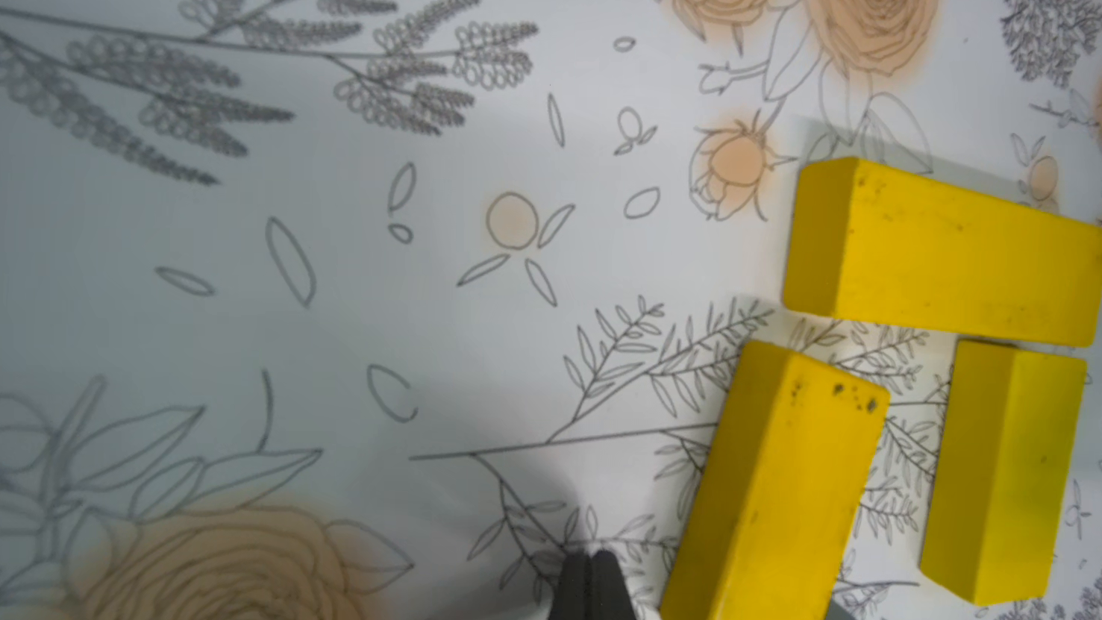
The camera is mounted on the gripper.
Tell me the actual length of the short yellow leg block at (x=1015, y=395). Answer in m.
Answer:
Approx. 0.06 m
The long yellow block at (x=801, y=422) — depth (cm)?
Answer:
Approx. 10 cm
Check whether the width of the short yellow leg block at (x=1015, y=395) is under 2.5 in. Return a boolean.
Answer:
True
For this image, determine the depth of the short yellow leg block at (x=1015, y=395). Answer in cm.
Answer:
Approx. 12 cm
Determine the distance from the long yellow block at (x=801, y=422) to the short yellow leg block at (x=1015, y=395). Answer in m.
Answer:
Approx. 0.07 m
